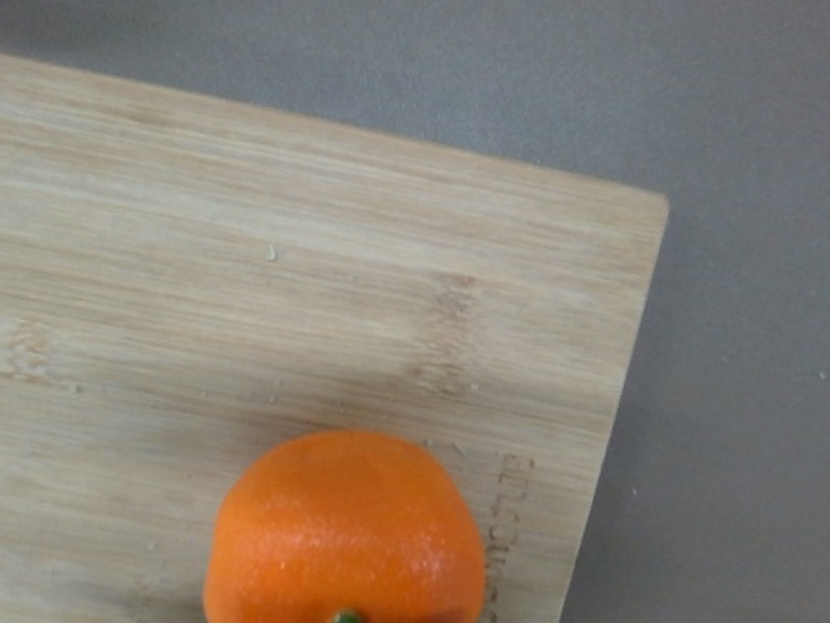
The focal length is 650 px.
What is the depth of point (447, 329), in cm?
19.3
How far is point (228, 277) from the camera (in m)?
0.190
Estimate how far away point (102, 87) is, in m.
0.181
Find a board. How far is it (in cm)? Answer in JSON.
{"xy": [87, 335], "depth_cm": 19.4}
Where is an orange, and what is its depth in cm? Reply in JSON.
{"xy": [343, 561], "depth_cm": 14.9}
